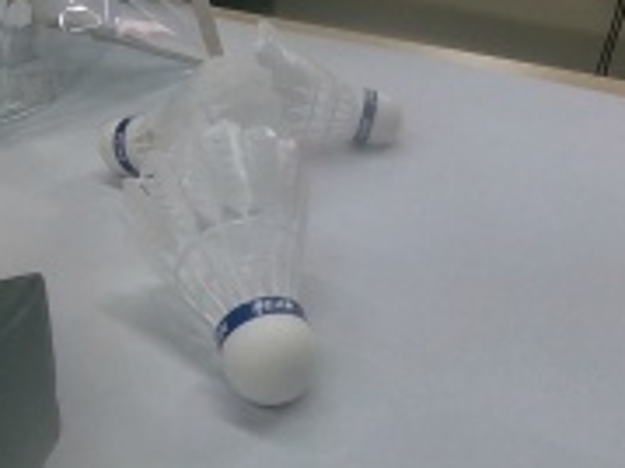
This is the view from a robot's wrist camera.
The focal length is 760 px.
The surface at (141, 54) lies at roughly 47.9 cm from the camera.
Of the surface at (288, 316) and the surface at (549, 232), the one farther from the camera is the surface at (549, 232).
From the viewpoint of this photo, the surface at (490, 169) is 34.7 cm away.
